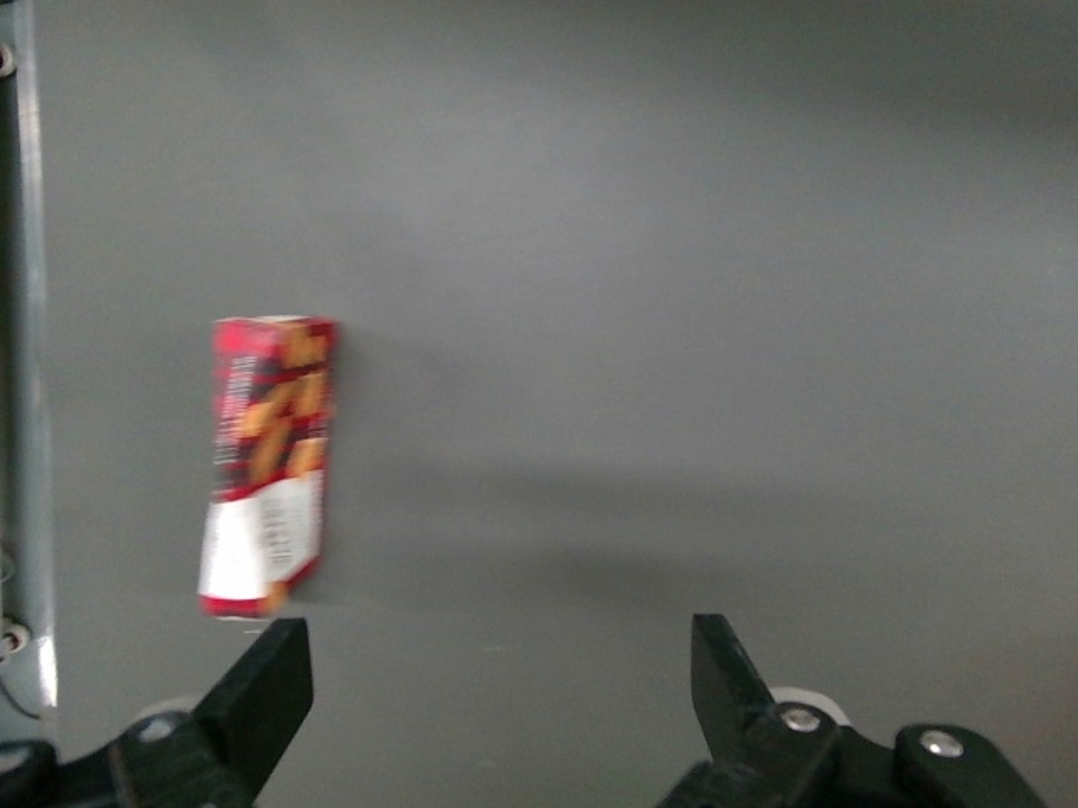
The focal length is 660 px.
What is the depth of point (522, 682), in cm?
57.2
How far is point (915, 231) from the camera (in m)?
0.510
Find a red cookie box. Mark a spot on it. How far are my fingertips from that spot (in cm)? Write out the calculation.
Where the fingertips would meet: pixel (495, 622), depth ≈ 16.3 cm
Red cookie box: pixel (268, 465), depth ≈ 45.9 cm
Forward = object depth − fingertip depth = 45.9 − 16.3 = 29.6 cm
Right of the fingertips ≈ -18.2 cm
Down from the fingertips ≈ -1.5 cm
Distance = √(forward² + right² + down²) = √(29.6² + (-18.2)² + (-1.5)²) = 34.8 cm
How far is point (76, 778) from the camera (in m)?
0.101
